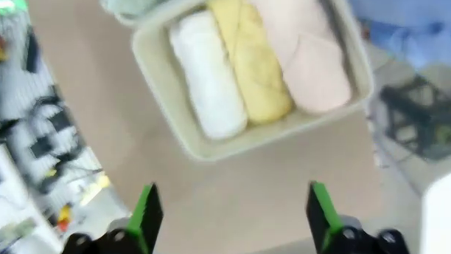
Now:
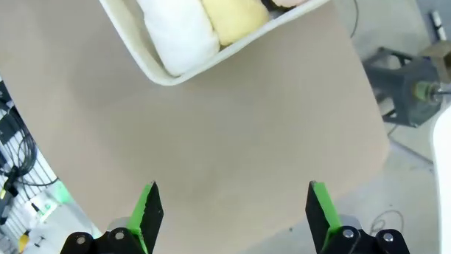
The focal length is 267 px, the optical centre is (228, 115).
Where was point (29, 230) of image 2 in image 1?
[71, 204]
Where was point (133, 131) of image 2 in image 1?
[173, 158]
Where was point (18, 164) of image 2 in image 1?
[70, 151]
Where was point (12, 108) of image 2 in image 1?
[68, 107]
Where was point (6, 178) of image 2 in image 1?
[58, 160]
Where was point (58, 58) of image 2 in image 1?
[115, 92]
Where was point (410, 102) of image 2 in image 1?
[429, 140]
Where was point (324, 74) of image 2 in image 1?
[335, 141]
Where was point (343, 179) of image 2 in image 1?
hidden
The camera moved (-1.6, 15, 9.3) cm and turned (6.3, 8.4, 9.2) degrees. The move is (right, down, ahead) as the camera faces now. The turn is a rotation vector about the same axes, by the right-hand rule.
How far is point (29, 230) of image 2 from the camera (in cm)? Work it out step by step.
Match in image 1: (71, 204)
Lens distortion: too large to triangulate
Estimated depth ≈ 60.3 cm
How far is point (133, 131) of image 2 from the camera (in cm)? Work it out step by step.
Match in image 1: (173, 158)
Lens distortion: too large to triangulate
Estimated depth ≈ 42.9 cm
